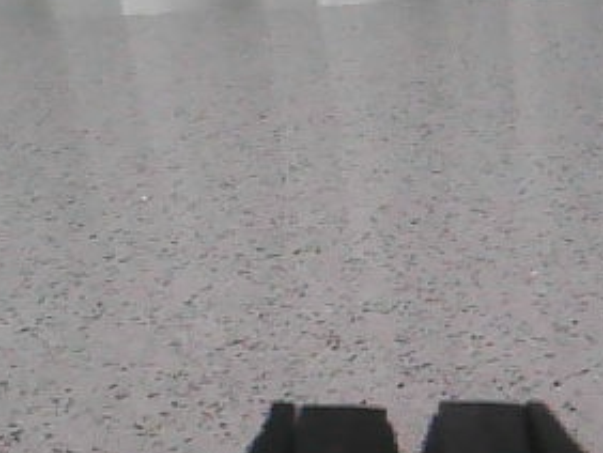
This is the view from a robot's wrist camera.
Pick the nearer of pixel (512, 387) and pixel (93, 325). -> Pixel (512, 387) sits closer.
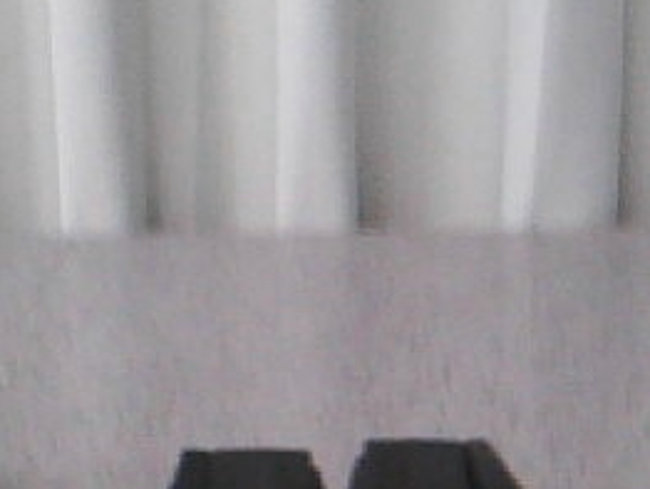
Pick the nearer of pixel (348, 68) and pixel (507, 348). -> Pixel (507, 348) sits closer.
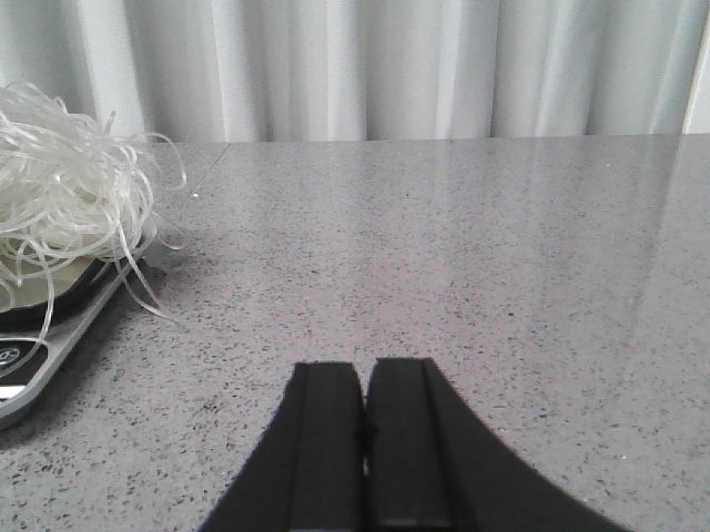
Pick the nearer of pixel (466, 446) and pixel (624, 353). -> Pixel (466, 446) sits closer.
